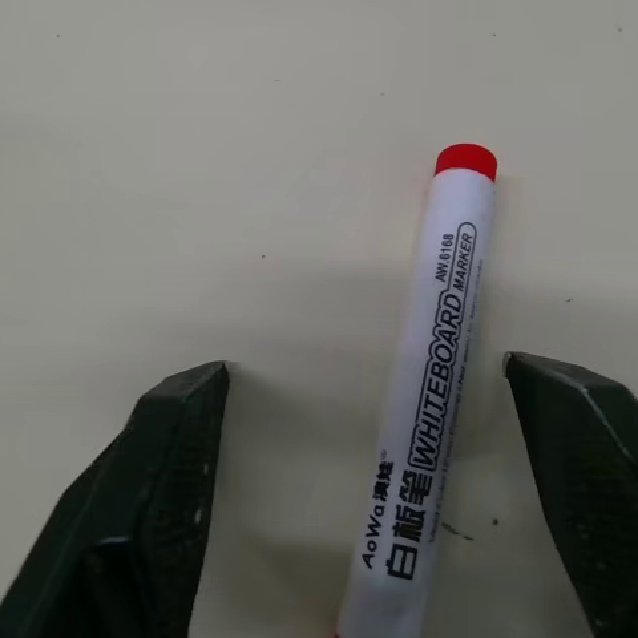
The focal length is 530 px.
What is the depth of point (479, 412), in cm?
10.8
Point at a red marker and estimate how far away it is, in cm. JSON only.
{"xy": [427, 439], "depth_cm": 9.6}
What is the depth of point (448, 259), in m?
0.105
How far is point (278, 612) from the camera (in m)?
0.095
